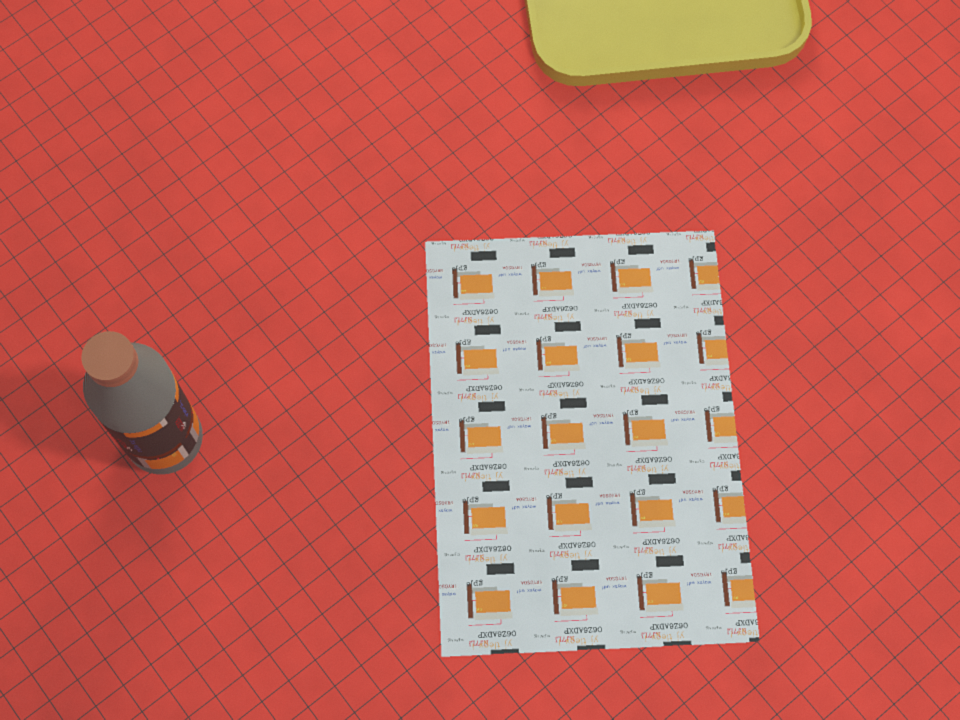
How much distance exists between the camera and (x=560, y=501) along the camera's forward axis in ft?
3.21

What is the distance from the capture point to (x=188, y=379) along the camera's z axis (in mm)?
1004

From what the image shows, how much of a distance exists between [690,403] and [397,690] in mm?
281

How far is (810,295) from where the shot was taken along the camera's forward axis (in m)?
1.03

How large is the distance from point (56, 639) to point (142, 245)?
11.18 inches

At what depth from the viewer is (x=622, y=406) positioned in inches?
39.45

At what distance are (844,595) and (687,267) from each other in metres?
0.26

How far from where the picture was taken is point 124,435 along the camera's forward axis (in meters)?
0.89

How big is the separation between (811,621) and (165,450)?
440 millimetres

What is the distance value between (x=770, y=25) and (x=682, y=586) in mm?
440

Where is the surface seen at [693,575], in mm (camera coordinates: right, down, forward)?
(143, 144, 964)

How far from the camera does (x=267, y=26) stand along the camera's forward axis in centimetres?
109.8

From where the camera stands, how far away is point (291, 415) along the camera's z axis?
1.00 meters

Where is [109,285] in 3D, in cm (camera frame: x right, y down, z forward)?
(-26.4, -5.3, 102.6)

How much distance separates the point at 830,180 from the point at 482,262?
0.27 meters

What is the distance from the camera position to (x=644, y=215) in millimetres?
1051

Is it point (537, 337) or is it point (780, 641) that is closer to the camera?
point (780, 641)

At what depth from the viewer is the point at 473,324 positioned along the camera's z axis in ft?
3.35

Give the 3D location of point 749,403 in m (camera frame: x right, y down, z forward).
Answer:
(0.188, 0.030, 1.004)
